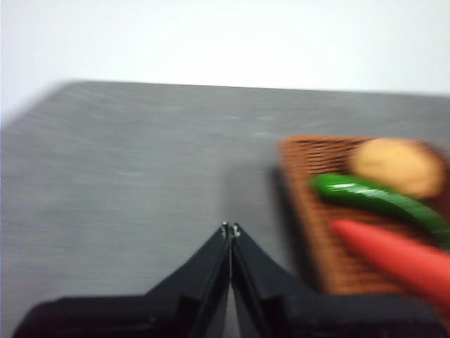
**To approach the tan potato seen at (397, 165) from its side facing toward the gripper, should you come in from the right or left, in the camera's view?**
left

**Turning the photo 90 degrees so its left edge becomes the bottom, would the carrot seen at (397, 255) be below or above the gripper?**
above

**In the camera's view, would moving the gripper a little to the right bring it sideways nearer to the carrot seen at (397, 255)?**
yes

